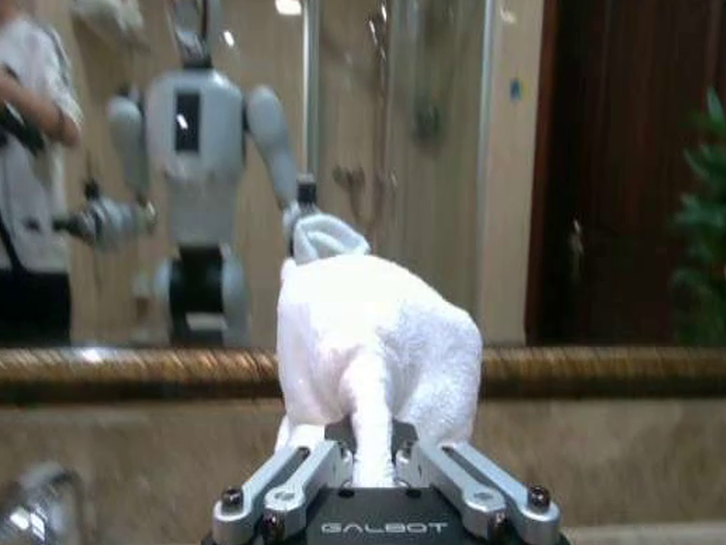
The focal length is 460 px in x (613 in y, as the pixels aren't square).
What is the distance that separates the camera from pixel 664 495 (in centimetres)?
57.3

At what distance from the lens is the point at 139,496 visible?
0.483m

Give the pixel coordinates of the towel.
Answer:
(377, 337)

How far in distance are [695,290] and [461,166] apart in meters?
1.562

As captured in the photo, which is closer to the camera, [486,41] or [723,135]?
[723,135]

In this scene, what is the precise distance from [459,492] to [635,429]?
20.62 inches

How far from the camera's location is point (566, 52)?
5.215 ft

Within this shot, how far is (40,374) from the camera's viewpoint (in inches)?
17.75

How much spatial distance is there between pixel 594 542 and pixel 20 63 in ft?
5.729

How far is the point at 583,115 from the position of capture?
61.59 inches

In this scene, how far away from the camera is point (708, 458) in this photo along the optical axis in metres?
0.575

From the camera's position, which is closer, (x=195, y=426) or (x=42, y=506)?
(x=42, y=506)

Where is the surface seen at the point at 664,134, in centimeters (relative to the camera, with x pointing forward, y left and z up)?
(125.1, -80.5, 27.8)

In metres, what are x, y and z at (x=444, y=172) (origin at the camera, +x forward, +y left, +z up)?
(2.313, -0.400, 0.379)

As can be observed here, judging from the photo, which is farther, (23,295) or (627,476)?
(23,295)

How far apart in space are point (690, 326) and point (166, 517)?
83.8 cm

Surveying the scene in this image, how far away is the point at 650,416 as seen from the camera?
0.557 metres

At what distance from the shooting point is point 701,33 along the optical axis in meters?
1.113
